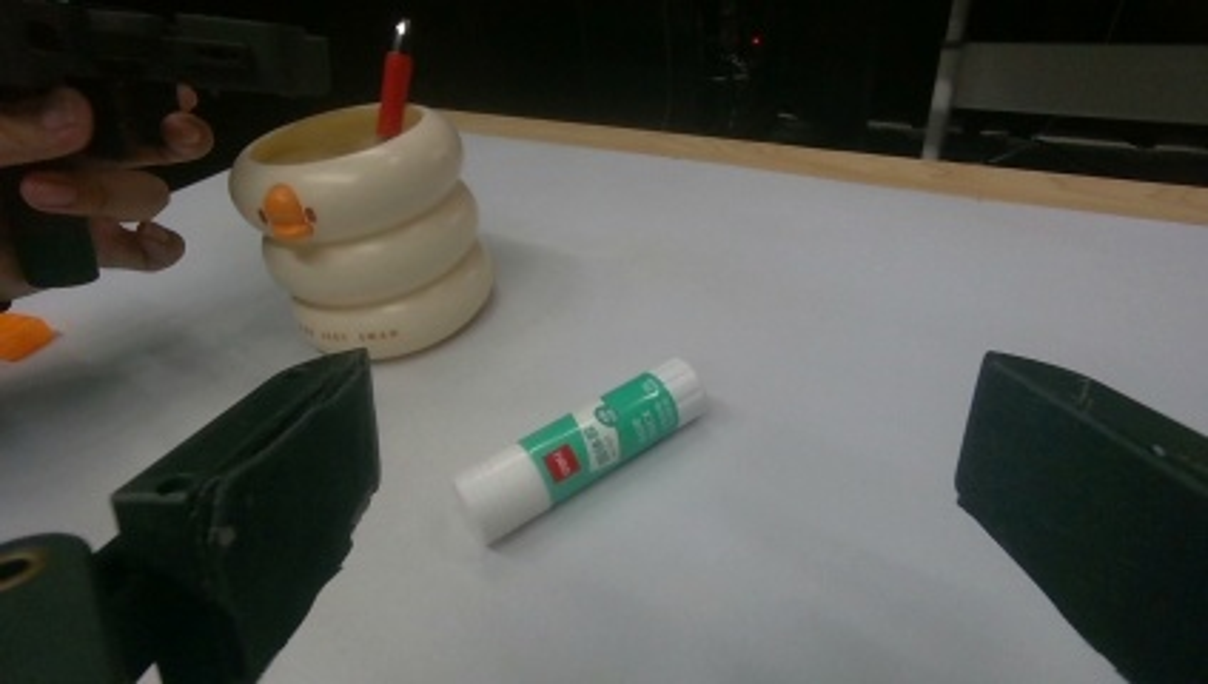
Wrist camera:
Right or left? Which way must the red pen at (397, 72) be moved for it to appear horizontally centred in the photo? Right
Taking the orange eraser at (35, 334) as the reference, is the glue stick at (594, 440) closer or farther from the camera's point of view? Closer
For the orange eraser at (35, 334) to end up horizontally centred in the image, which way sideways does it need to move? Right
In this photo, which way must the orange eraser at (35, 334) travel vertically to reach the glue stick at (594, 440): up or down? Down
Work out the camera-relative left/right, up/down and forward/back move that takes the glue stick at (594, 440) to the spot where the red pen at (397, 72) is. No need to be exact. Left by 92 mm, then up by 159 mm, then forward by 71 mm
